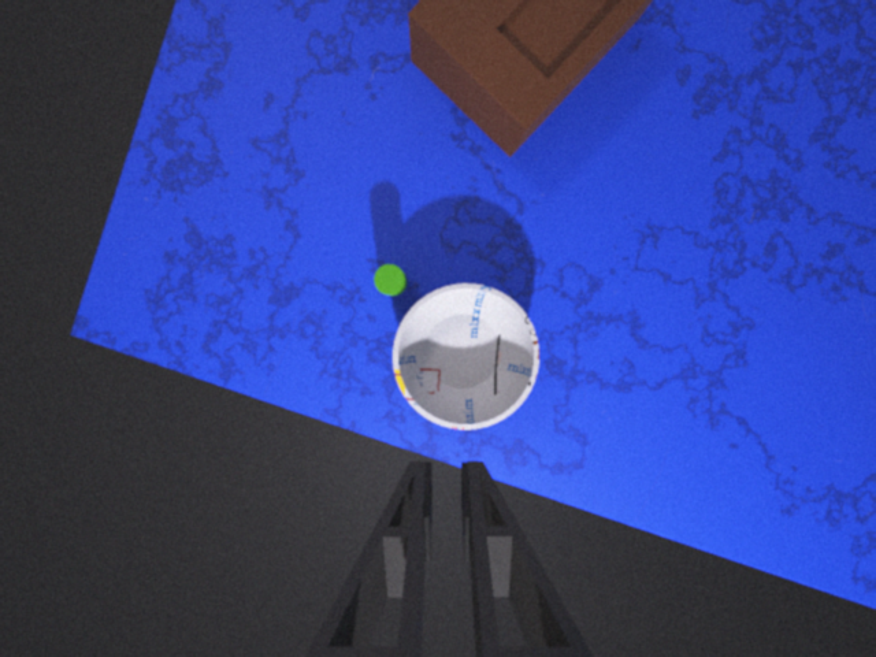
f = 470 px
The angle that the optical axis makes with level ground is 86 deg.
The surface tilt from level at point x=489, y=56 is 0 deg.
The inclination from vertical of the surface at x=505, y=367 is 45 deg.
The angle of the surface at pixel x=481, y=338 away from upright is 90 deg.
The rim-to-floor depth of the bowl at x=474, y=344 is 1.5 inches.
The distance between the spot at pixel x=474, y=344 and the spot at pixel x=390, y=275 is 3.5 inches.
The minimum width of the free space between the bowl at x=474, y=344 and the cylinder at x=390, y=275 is 0.6 inches.
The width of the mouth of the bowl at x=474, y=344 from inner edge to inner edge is 3.8 inches.
